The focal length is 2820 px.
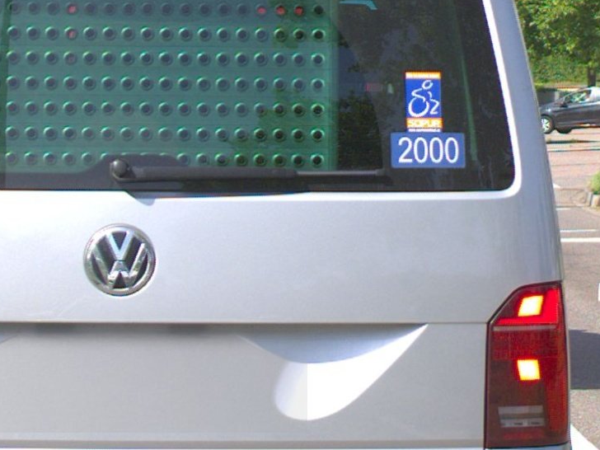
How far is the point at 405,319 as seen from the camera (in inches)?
213

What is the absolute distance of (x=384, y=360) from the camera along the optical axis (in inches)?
215

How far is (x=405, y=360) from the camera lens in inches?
214

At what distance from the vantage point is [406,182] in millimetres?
5311

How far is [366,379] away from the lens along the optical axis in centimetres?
542
